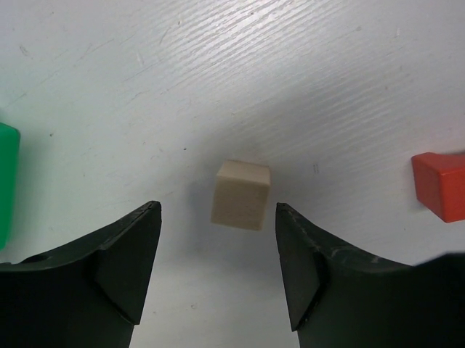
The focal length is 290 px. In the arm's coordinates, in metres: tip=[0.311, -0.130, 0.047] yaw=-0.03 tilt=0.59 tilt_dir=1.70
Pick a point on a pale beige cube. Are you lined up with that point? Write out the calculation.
Pale beige cube: at (243, 183)
Spot straight below the gripper: (217, 205)
Error right in the picture ~ 0.013 m
Error up in the picture ~ 0.013 m
Picture right, in the arm's axes = (cos(yaw), sin(yaw)) = (cos(-0.03), sin(-0.03)) = (1.000, -0.030)
Picture up, in the arm's axes = (-sin(yaw), cos(yaw)) = (0.030, 1.000)
Move = error right * picture right + error up * picture up = 0.013 * (1.000, -0.030) + 0.013 * (0.030, 1.000) = (0.013, 0.013) m
Goal = tip + move = (0.311, -0.130) + (0.013, 0.013) = (0.324, -0.117) m
Length of the move = sqrt(0.013**2 + 0.013**2) = 0.018 m
Lined up (within 0.02 m)? 0.018 < 0.02, so yes
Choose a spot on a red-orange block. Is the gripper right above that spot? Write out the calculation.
Red-orange block: at (438, 173)
Spot straight below the gripper: (217, 205)
Error right in the picture ~ 0.109 m
Error up in the picture ~ 0.021 m
Picture right, in the arm's axes = (cos(yaw), sin(yaw)) = (cos(-0.03), sin(-0.03)) = (1.000, -0.030)
Picture up, in the arm's axes = (-sin(yaw), cos(yaw)) = (0.030, 1.000)
Move = error right * picture right + error up * picture up = 0.109 * (1.000, -0.030) + 0.021 * (0.030, 1.000) = (0.110, 0.018) m
Goal = tip + move = (0.311, -0.130) + (0.110, 0.018) = (0.421, -0.112) m
Length of the move = sqrt(0.110**2 + 0.018**2) = 0.111 m
Lined up (within 0.02 m)? 0.111 >= 0.02, so no
